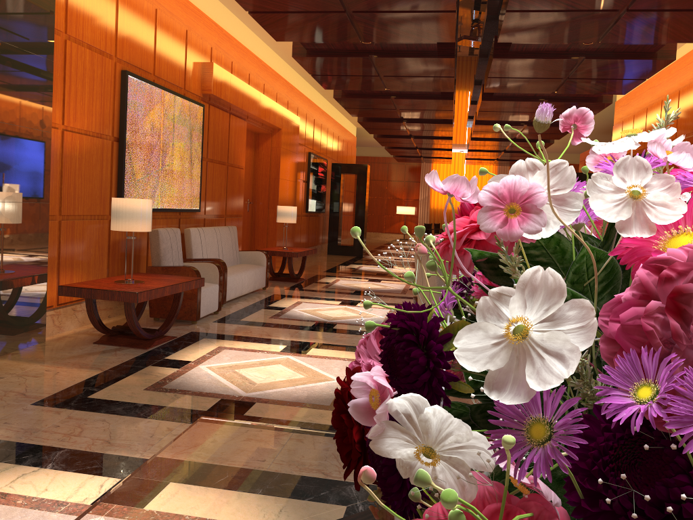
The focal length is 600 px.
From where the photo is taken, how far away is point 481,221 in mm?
441

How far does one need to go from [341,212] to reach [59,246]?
11.5 meters

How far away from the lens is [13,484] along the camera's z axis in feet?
8.60

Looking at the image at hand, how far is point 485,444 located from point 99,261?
20.2ft

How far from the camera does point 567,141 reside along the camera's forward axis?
73.1 feet

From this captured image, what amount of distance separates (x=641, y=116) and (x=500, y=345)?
12.7 m

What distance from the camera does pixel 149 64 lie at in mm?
6722

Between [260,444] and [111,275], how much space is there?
5.37 metres

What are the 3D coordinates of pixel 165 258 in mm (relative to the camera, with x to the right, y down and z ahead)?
(-1919, 236, 6357)

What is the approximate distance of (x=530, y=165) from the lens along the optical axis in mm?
547

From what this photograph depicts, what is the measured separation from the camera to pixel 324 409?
3.80m

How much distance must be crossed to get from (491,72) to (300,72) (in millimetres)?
5721

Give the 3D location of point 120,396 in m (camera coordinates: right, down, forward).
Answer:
(-1.45, 1.03, 3.85)

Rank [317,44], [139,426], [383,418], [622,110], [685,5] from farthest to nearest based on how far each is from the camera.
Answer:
[622,110], [317,44], [685,5], [139,426], [383,418]

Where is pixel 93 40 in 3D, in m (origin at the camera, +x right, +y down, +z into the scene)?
(-2.39, -1.85, 5.68)

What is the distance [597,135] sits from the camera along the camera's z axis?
793 inches

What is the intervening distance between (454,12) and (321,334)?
3483 mm

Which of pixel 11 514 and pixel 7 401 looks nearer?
pixel 11 514

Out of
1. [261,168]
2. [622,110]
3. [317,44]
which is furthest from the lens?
[622,110]

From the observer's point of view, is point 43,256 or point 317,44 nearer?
point 43,256

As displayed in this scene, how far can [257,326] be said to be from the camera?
630cm

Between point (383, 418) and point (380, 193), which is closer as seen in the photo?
point (383, 418)

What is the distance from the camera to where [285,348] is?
5.38m
